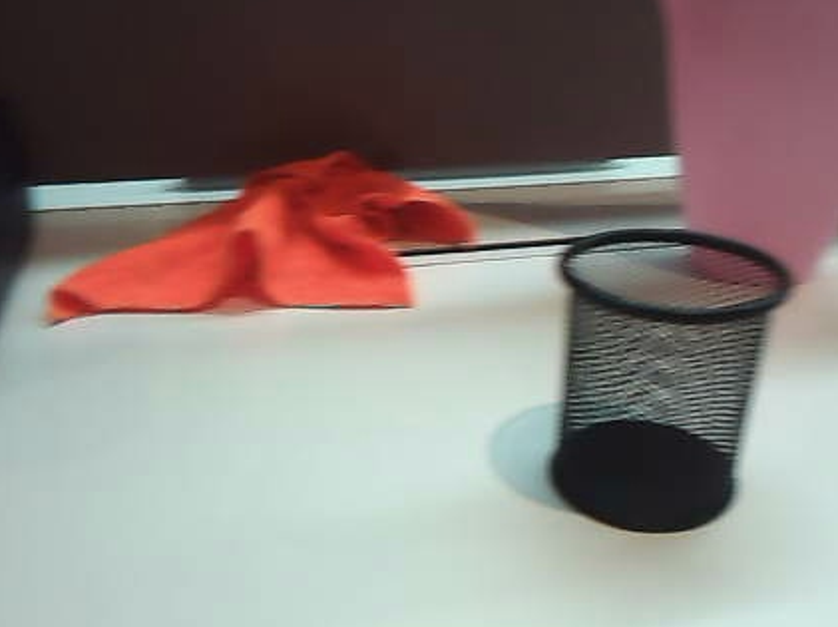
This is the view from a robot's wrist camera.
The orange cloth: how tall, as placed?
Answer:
1.6 in
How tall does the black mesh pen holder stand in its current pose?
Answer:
3.8 in
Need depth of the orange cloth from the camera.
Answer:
23.3 in
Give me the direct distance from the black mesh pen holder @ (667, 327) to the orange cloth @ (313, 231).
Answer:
13.6 in
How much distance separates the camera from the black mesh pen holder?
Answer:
12.4 in
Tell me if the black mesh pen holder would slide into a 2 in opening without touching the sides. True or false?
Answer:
false
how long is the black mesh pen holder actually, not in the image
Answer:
4.9 in
